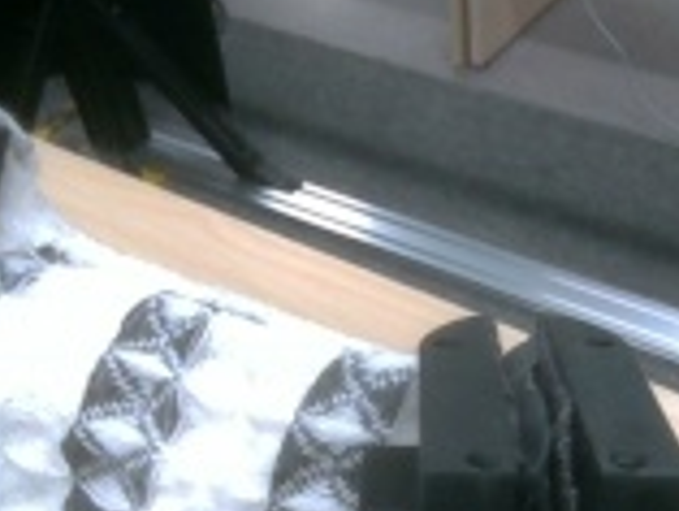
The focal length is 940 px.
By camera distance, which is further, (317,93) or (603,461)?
(317,93)

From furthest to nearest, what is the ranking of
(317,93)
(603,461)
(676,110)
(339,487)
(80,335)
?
(317,93) → (676,110) → (80,335) → (339,487) → (603,461)

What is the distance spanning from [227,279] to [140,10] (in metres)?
1.11

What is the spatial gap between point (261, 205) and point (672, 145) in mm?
691

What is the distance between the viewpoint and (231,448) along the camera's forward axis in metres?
0.14

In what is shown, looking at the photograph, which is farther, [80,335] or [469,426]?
[80,335]

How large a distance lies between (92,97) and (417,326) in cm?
128.4

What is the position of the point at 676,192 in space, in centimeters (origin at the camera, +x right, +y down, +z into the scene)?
(53.6, -9.9, 146.0)

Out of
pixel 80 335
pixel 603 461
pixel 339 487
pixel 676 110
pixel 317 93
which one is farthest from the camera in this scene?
pixel 317 93

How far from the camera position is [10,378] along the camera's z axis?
14.3 cm

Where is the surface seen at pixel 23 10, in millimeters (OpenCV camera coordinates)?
(-473, -367, 1505)

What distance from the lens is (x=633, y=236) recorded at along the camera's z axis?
1404 millimetres

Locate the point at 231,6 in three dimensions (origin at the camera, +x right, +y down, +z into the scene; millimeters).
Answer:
(-225, -528, 2089)

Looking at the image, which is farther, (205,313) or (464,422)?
(205,313)

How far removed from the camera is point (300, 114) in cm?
175.8

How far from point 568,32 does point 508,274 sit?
2.272 feet

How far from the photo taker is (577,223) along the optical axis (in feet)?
4.72

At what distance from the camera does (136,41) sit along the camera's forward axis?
1.52m

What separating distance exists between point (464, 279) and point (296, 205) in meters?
0.33

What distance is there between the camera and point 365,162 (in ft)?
5.34

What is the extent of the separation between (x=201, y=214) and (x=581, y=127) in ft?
3.91

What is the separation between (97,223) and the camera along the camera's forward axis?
21.90 inches

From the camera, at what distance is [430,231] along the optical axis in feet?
4.81
